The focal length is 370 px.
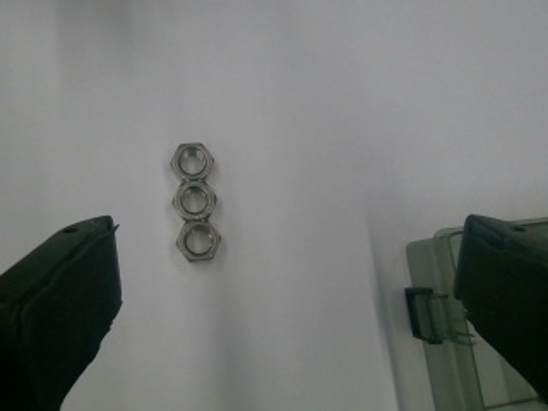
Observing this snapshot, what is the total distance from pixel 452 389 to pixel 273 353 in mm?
90

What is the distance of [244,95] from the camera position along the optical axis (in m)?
0.220

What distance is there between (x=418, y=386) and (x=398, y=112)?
0.161m

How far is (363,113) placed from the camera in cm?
23.3

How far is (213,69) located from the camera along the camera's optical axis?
0.219 m

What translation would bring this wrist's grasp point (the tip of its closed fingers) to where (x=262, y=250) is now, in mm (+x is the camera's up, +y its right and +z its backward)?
(-19, -9, -93)

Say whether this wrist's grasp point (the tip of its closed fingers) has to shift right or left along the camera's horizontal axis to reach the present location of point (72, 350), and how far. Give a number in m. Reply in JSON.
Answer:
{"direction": "left", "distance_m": 0.041}

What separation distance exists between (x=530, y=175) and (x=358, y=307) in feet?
0.472

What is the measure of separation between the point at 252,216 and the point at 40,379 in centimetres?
15.3

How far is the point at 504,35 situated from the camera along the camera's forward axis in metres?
0.265

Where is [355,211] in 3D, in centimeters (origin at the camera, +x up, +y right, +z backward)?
(-0.3, 4.7, -22.0)

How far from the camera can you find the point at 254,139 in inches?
8.52

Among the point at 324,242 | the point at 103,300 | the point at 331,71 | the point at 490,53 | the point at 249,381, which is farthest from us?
the point at 490,53

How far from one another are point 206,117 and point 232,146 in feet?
0.074

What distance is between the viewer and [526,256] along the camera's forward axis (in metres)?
0.073

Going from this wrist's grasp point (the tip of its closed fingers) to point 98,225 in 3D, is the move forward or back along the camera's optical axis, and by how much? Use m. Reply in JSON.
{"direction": "back", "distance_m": 0.031}

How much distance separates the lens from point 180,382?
7.30 inches

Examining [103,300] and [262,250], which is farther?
[262,250]

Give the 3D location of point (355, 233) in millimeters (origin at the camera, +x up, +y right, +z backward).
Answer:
(-16, 47, -218)

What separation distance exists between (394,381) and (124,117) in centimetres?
20.9

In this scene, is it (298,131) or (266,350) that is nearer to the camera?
(266,350)

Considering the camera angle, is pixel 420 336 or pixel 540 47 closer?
pixel 420 336

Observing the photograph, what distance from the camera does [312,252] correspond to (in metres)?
0.211

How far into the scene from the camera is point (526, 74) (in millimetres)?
262

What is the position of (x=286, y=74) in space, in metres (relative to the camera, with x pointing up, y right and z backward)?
(0.080, 0.008, -0.228)

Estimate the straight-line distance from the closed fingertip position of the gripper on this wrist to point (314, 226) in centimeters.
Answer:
10.3

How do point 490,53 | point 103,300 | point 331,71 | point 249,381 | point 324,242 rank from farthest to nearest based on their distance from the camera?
1. point 490,53
2. point 331,71
3. point 324,242
4. point 249,381
5. point 103,300
